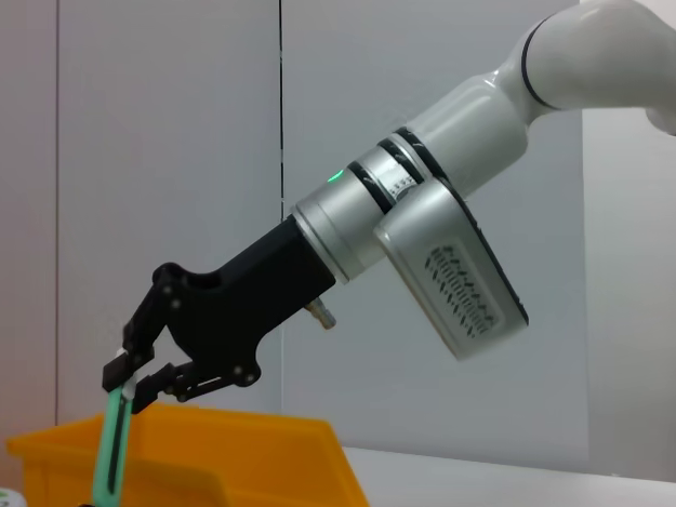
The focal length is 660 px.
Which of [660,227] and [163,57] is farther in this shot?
[660,227]

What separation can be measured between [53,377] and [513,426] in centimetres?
52.5

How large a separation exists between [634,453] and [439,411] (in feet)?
5.109

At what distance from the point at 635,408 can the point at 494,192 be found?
1.582 m

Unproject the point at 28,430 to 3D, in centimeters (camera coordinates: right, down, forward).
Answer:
(-24.9, 14.3, 53.2)

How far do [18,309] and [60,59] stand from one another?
0.215 m

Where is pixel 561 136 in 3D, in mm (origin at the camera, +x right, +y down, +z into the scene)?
(265, -139, 790)

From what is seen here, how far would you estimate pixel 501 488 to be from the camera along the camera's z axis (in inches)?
27.67

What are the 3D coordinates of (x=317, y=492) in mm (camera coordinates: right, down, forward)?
(-15, 176, 487)

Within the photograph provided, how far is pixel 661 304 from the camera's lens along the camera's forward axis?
6.790 ft

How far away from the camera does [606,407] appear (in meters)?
2.115

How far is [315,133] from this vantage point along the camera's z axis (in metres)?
0.888

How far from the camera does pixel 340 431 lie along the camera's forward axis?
874 millimetres

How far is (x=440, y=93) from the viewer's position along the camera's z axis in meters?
0.834

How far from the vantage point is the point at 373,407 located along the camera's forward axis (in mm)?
860

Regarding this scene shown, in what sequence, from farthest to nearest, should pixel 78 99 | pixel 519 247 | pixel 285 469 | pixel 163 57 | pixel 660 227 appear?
pixel 660 227, pixel 519 247, pixel 163 57, pixel 78 99, pixel 285 469

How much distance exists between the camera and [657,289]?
2.071m

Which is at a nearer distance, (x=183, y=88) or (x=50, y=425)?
(x=50, y=425)

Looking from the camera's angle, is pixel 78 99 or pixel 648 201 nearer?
pixel 78 99

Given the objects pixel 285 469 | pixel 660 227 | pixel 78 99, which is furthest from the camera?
pixel 660 227

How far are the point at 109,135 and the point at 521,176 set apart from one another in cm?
47.4

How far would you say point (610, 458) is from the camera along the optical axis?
2.111 meters

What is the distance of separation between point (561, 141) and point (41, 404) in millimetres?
621
